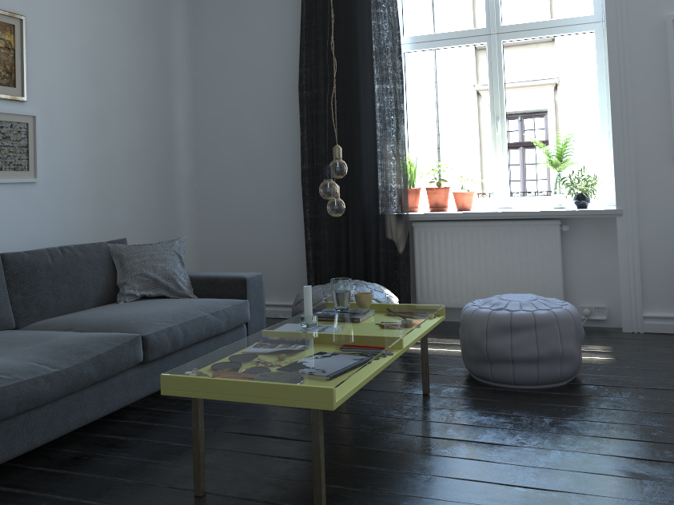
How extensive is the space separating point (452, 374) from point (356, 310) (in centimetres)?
585

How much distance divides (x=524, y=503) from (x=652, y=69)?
123 inches

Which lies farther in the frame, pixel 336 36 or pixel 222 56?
pixel 222 56

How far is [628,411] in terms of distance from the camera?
3.05m

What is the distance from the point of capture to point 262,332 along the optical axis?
9867 mm

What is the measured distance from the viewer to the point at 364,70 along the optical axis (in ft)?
15.9

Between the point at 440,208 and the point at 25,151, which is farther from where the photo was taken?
the point at 440,208

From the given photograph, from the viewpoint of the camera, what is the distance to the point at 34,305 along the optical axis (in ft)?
11.6

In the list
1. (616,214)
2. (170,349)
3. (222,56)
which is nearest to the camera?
(170,349)

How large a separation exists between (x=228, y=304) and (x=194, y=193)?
1.95 metres

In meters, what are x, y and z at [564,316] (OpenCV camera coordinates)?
(1.08, 0.30, 3.43)

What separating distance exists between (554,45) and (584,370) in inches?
96.4

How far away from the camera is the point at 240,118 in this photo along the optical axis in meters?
5.41

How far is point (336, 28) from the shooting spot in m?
4.89

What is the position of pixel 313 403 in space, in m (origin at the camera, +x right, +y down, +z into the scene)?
(-0.07, 0.44, 2.14)

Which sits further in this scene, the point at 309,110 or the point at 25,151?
the point at 309,110

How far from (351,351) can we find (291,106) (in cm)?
470

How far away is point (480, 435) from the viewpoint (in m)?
2.85

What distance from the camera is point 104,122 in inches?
181

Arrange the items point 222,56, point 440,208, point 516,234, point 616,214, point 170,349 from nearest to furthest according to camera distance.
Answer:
1. point 170,349
2. point 616,214
3. point 516,234
4. point 440,208
5. point 222,56

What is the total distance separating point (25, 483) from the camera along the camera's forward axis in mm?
2561

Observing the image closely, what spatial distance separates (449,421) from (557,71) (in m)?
3.00

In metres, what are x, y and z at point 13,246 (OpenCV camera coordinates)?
(-1.80, -0.04, 3.95)
